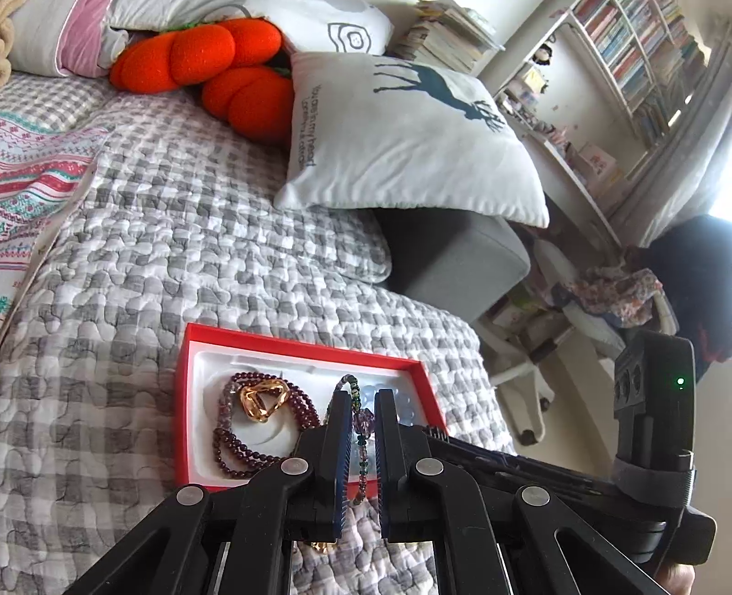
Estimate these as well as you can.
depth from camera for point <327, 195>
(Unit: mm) 426 millimeters from the camera.
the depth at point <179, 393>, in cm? Its depth is about 15.7 centimeters.
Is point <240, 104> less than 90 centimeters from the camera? Yes.
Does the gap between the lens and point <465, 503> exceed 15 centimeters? No.
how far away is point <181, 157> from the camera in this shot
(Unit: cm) Estimated at 38.0 centimeters.
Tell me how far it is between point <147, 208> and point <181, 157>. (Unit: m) Roughly 0.132 meters in a straight line.
